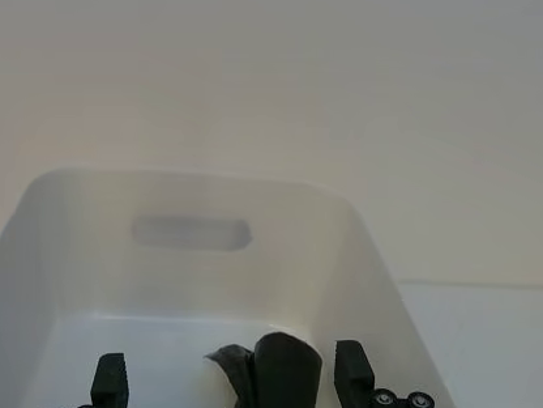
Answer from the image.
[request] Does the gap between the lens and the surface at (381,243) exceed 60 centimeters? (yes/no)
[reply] No.
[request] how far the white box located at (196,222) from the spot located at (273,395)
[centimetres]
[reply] About 11.1 centimeters.
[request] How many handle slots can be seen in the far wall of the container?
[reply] There is one slot in the far wall.
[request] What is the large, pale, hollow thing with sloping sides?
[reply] A white plastic bin
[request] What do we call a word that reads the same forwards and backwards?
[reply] It is called a palindrome.
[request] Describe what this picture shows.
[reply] A white plastic container with a slot in its far side fills the lower left of the view, against a plain pale background. Dark gripper parts stick up from the bottom edge, with a dark object between them. The lighting is rather dim.
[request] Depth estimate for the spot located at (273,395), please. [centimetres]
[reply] About 27.8 centimeters.
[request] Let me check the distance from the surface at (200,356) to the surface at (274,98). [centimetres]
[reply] About 17.5 centimeters.
